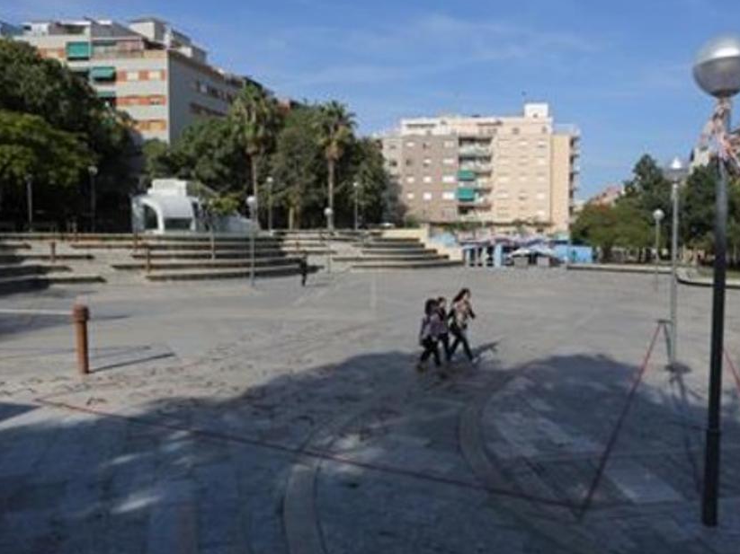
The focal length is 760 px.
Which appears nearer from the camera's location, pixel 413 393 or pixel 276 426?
pixel 276 426

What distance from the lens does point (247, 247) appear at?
40400 millimetres

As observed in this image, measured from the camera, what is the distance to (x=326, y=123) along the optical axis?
64661 mm

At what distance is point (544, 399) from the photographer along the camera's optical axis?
10.4 metres

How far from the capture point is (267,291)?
96.5 ft

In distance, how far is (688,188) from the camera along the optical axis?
60.4 meters

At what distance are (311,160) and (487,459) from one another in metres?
59.7

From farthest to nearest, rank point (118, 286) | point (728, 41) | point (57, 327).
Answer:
point (118, 286) → point (57, 327) → point (728, 41)

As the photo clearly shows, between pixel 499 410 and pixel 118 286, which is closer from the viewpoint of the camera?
pixel 499 410

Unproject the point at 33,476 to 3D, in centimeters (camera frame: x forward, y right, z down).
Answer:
(722, -304, 181)

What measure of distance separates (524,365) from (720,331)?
24.7ft

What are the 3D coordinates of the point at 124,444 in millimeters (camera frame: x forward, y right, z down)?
(8150, -2527, 1733)

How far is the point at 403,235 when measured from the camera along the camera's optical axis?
63278 mm

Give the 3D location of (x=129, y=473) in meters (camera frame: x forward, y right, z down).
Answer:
(7.19, -2.18, 1.80)

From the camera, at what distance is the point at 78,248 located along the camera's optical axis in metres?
33.7

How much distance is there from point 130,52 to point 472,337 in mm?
66794

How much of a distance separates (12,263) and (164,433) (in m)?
23.4

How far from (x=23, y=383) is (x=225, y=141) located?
182ft

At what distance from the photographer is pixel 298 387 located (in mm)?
11094

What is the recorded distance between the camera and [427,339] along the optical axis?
41.0ft

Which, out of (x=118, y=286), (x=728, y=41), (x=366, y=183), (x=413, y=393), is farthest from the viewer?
(x=366, y=183)

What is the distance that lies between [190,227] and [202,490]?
45.3m

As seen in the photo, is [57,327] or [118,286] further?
[118,286]
